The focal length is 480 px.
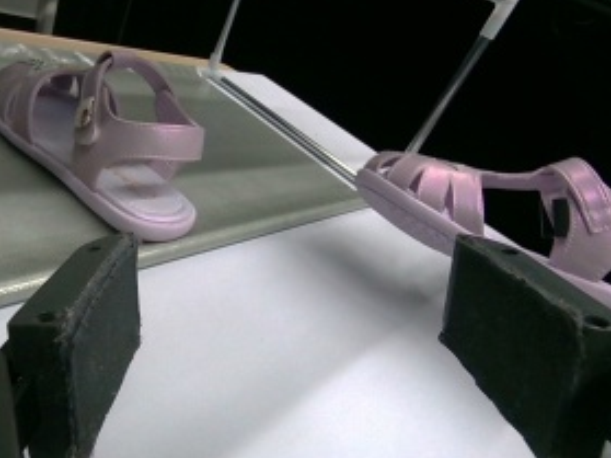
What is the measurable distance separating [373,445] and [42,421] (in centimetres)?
18.2

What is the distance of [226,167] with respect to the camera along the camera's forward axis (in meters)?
0.365

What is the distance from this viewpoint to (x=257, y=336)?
23.7cm

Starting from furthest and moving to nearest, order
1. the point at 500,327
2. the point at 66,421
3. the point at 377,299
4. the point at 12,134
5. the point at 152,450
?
the point at 377,299 → the point at 12,134 → the point at 152,450 → the point at 500,327 → the point at 66,421

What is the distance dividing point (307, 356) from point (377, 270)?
0.405 ft

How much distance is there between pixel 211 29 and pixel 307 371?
1556 mm

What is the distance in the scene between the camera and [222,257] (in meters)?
0.278

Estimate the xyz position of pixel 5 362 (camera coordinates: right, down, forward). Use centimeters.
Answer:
(-4.1, 1.8, 6.1)

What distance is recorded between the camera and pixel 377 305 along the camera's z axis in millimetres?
313

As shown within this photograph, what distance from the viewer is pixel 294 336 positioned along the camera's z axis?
0.251 meters

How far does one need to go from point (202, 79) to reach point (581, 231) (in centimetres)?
40.1

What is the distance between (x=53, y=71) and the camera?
0.263 meters

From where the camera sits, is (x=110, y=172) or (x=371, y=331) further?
(x=371, y=331)

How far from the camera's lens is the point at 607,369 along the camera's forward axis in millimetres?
74

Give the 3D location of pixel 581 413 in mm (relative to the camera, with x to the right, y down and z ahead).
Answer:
(41, 28, 76)

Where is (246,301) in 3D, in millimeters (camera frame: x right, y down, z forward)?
(-33, 39, 255)

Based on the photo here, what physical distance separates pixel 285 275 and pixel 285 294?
19mm

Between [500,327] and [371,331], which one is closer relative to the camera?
[500,327]

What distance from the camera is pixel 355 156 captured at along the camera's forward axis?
0.535m

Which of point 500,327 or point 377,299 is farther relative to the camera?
point 377,299

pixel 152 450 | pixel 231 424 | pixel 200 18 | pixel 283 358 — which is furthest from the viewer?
pixel 200 18

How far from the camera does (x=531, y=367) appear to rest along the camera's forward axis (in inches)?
3.25
